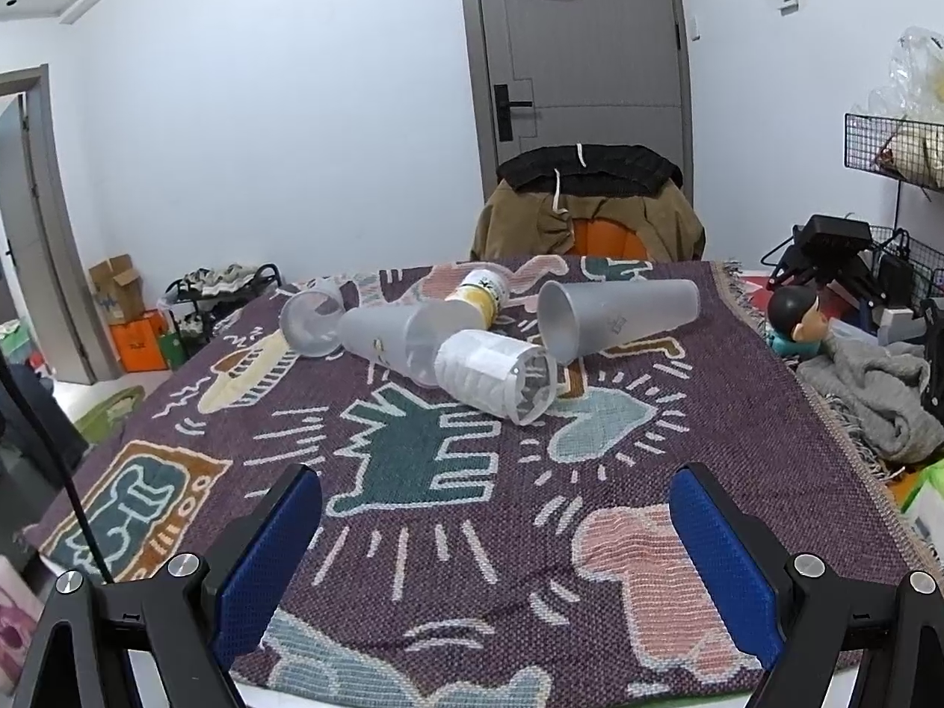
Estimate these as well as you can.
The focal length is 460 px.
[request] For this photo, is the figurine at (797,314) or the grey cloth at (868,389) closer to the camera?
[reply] the grey cloth
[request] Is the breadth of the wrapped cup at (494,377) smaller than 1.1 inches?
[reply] no
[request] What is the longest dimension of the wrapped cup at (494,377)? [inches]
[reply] 4 inches
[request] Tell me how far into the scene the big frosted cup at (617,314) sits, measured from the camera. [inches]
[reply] 18 inches
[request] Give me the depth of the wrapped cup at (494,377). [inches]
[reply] 15 inches
